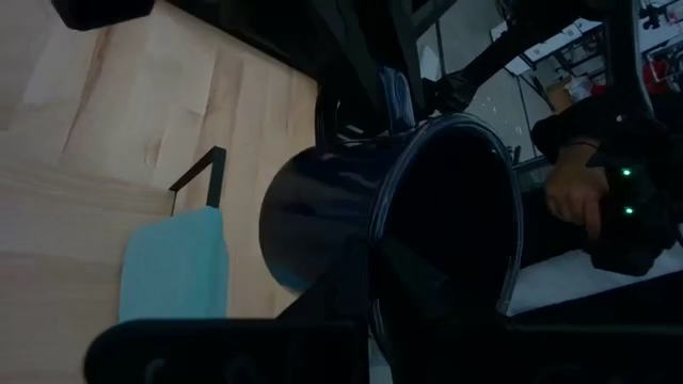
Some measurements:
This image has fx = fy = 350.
Is pixel x=342, y=294 less than 10 cm away from where the picture was taken?
A) Yes
B) No
A
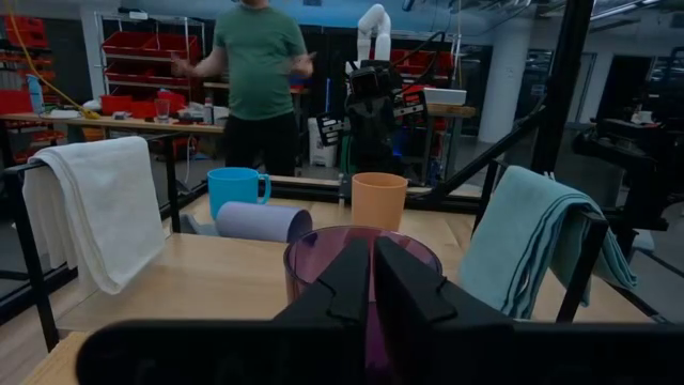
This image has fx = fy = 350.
Is pixel x=106, y=257 less than 66 cm away from where the picture was taken?
A) No
B) Yes
B
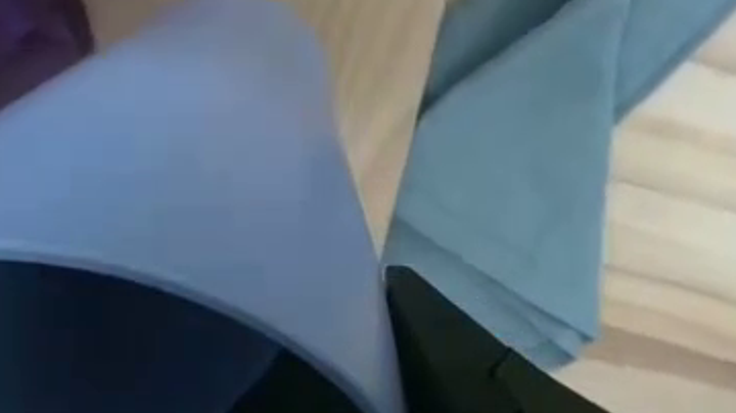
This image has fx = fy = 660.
Is pixel x=405, y=113 less than 30 cm away from where the picture was taken?
A) No
B) Yes
B
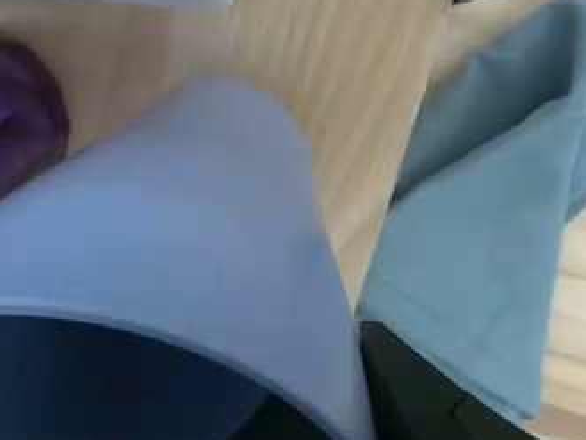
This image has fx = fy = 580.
Is the lavender cup near x=127, y=305 less than 3 cm away from where the picture was taken?
A) Yes
B) No
B
